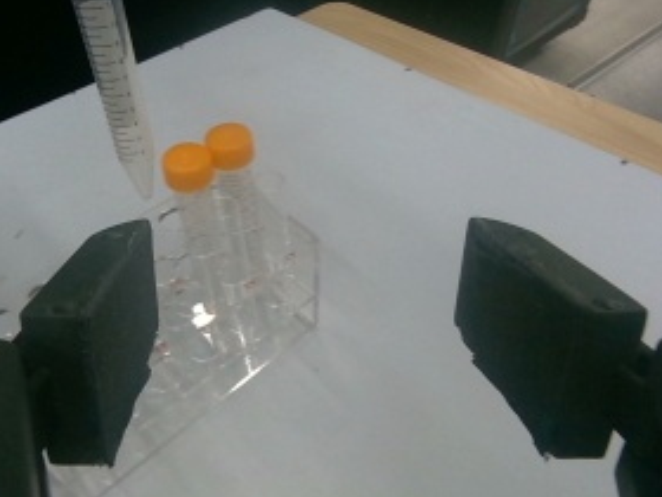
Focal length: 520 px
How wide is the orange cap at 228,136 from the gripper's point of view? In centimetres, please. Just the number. 1.9
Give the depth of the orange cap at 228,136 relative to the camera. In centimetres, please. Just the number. 22.0
